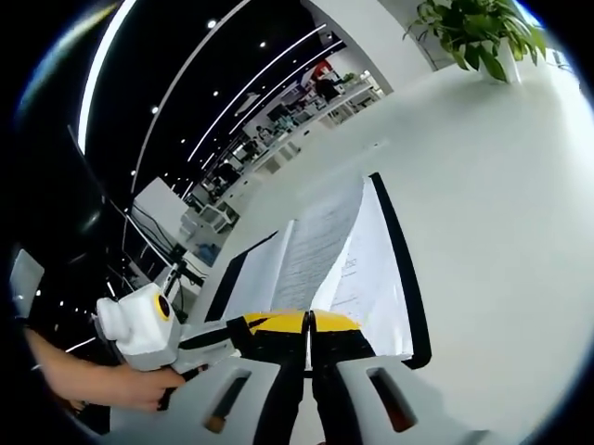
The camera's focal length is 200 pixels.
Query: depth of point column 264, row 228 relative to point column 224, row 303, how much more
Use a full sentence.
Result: The depth of point column 264, row 228 minus the depth of point column 224, row 303 comes out to 15.8 cm.
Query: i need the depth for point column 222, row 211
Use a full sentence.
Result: The camera is separated from point column 222, row 211 by 312.1 cm.
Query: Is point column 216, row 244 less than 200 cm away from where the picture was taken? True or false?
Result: false
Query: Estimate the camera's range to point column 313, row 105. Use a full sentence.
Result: From where the picture was taken, point column 313, row 105 is about 391.6 cm away.
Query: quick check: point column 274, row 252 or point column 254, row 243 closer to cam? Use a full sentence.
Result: Comparing point column 274, row 252 and point column 254, row 243, the smaller distance from the camera belongs to point column 274, row 252.
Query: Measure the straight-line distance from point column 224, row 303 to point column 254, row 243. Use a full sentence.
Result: The Euclidean distance from point column 224, row 303 to point column 254, row 243 measures 19.3 cm.
